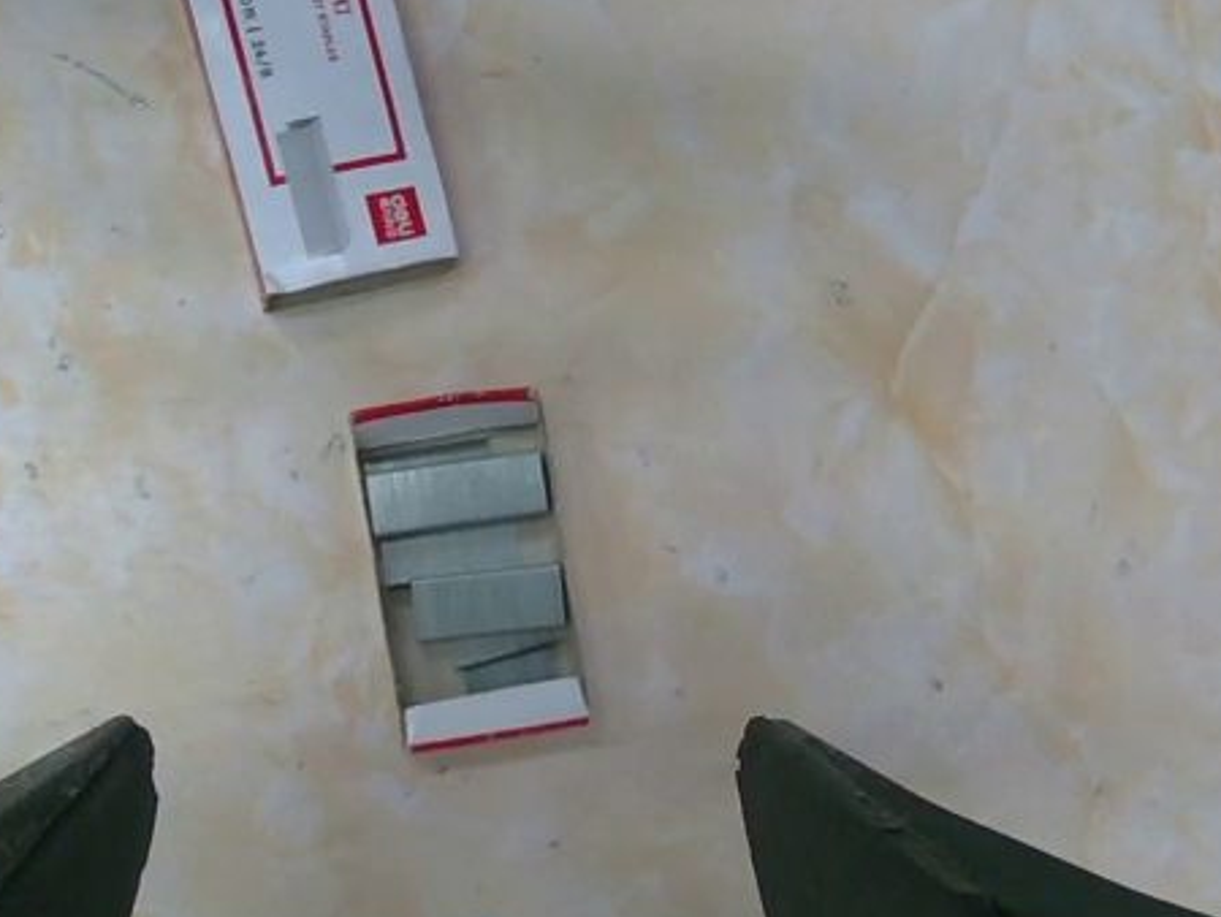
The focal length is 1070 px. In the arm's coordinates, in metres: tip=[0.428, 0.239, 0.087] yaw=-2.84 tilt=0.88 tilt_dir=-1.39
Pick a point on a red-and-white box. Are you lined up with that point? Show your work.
Red-and-white box: pixel (297, 25)
Where the gripper would land, going straight down: (408, 705)
Gap right in the picture: about -0.023 m
Gap up in the picture: about 0.129 m
Picture right, in the arm's axes = (cos(yaw), sin(yaw)) = (cos(-2.84), sin(-2.84)) = (-0.955, -0.297)
Picture up, in the arm's axes = (-sin(yaw), cos(yaw)) = (0.297, -0.955)
Move = gap right * picture right + gap up * picture up = -0.023 * (-0.955, -0.297) + 0.129 * (0.297, -0.955) = (0.060, -0.116) m
Target = tip + move = (0.428, 0.239) + (0.060, -0.116) = (0.488, 0.123) m
Distance to move = sqrt(0.060^2 + (-0.116)^2) = 0.131 m
Lined up (within 0.02 m)? 0.131 >= 0.02, so no
